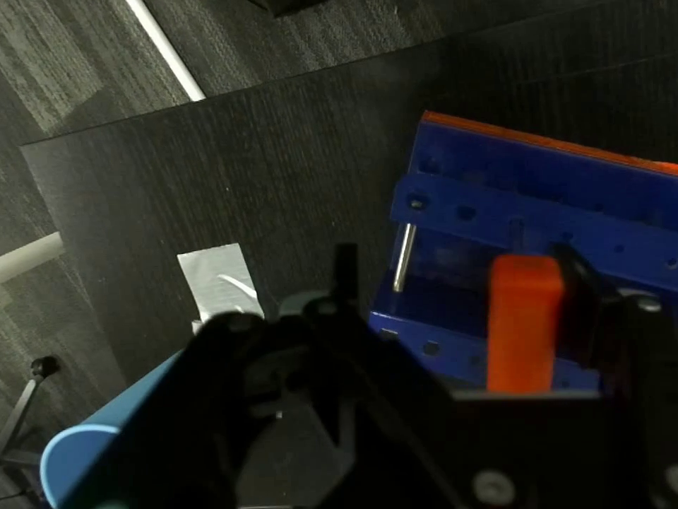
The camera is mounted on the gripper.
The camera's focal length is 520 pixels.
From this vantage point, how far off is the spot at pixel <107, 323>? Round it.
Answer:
41 centimetres
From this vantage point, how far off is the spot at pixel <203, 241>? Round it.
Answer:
36 centimetres
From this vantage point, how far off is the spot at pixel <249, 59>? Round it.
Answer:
132 centimetres
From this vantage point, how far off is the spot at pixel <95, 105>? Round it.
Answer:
143 centimetres
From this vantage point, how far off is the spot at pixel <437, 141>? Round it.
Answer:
25 centimetres
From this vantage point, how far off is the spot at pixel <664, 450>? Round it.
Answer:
7 centimetres
